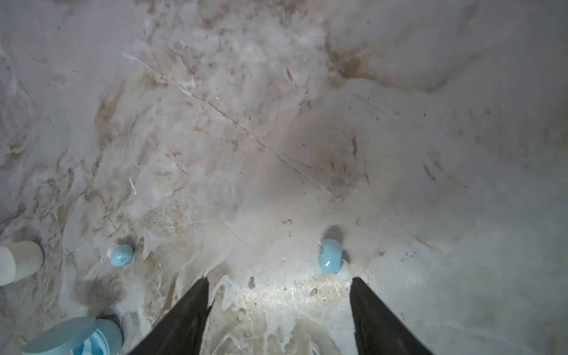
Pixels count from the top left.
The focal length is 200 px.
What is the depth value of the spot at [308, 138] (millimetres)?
around 146 mm

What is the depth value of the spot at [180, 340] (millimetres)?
around 69 mm

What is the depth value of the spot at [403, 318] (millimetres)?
around 135 mm

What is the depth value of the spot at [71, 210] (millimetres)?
around 223 mm

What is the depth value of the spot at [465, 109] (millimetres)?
around 119 mm

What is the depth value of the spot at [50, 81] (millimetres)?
around 220 mm

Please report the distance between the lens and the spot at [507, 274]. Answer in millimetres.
around 118 mm

